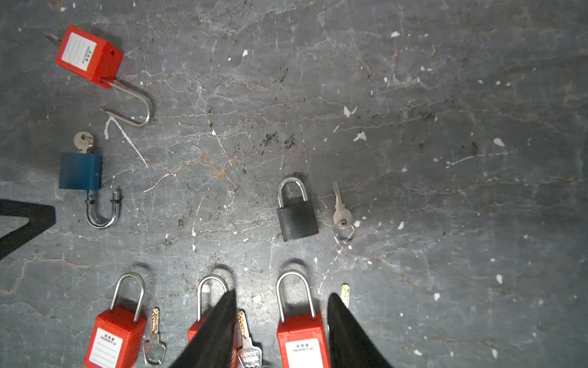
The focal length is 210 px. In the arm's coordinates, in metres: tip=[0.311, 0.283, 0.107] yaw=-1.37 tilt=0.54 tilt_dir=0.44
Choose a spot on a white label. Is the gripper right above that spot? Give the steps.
White label: at (78, 51)
Spot straight below the gripper: (293, 248)
Gap right in the picture ≈ -0.206 m
Gap up in the picture ≈ 0.177 m
Picture right, in the arm's axes = (cos(yaw), sin(yaw)) = (cos(-1.37), sin(-1.37)) = (0.199, -0.980)
Picture up, in the arm's axes = (-sin(yaw), cos(yaw)) = (0.980, 0.199)
Move = gap right × picture right + gap up × picture up = -0.206 × (0.199, -0.980) + 0.177 × (0.980, 0.199) = (0.132, 0.237) m
New position = tip + move = (0.311, 0.283) + (0.132, 0.237) = (0.443, 0.520) m
Length of the move = √(0.132² + 0.237²) = 0.271 m
Lined up (within 0.02 m)? 0.271 ≥ 0.02, so no
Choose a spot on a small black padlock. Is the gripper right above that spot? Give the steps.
Small black padlock: at (297, 217)
Spot straight below the gripper: (293, 248)
Gap right in the picture ≈ 0.004 m
Gap up in the picture ≈ 0.028 m
Picture right, in the arm's axes = (cos(yaw), sin(yaw)) = (cos(-1.37), sin(-1.37)) = (0.199, -0.980)
Picture up, in the arm's axes = (-sin(yaw), cos(yaw)) = (0.980, 0.199)
Move = gap right × picture right + gap up × picture up = 0.004 × (0.199, -0.980) + 0.028 × (0.980, 0.199) = (0.028, 0.002) m
New position = tip + move = (0.311, 0.283) + (0.028, 0.002) = (0.339, 0.285) m
Length of the move = √(0.028² + 0.002²) = 0.028 m
Lined up (within 0.02 m)? 0.028 ≥ 0.02, so no
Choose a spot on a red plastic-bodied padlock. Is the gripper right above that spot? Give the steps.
Red plastic-bodied padlock: at (119, 326)
Spot straight below the gripper: (293, 248)
Gap right in the picture ≈ -0.157 m
Gap up in the picture ≈ -0.065 m
Picture right, in the arm's axes = (cos(yaw), sin(yaw)) = (cos(-1.37), sin(-1.37)) = (0.199, -0.980)
Picture up, in the arm's axes = (-sin(yaw), cos(yaw)) = (0.980, 0.199)
Move = gap right × picture right + gap up × picture up = -0.157 × (0.199, -0.980) + (-0.065) × (0.980, 0.199) = (-0.095, 0.141) m
New position = tip + move = (0.311, 0.283) + (-0.095, 0.141) = (0.216, 0.424) m
Length of the move = √((-0.095)² + 0.141²) = 0.170 m
Lined up (within 0.02 m)? 0.170 ≥ 0.02, so no
